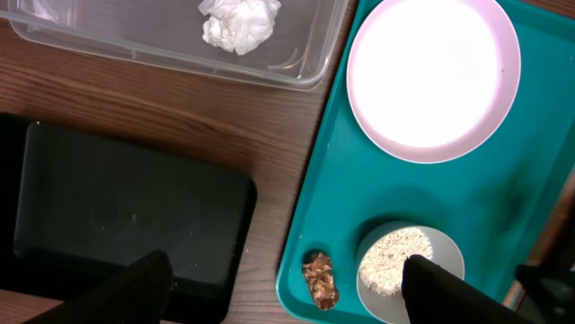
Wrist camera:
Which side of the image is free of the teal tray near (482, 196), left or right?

Left.

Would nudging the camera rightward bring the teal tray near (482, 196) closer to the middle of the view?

Yes.

